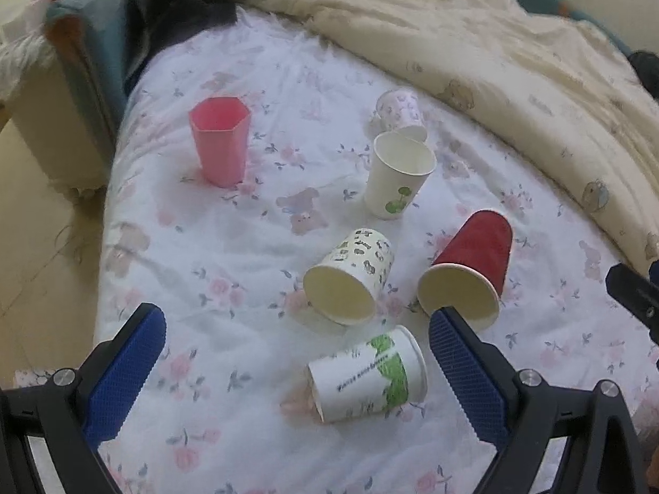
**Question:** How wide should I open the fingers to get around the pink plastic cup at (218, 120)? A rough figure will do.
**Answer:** about 6 cm

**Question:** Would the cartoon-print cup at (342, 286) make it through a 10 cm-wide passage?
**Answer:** yes

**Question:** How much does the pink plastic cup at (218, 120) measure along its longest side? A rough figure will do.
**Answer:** about 10 cm

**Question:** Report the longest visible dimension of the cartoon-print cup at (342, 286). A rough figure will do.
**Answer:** about 9 cm

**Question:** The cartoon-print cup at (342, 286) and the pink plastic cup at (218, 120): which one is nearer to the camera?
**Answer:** the cartoon-print cup

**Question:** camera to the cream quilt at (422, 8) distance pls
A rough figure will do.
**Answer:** about 64 cm

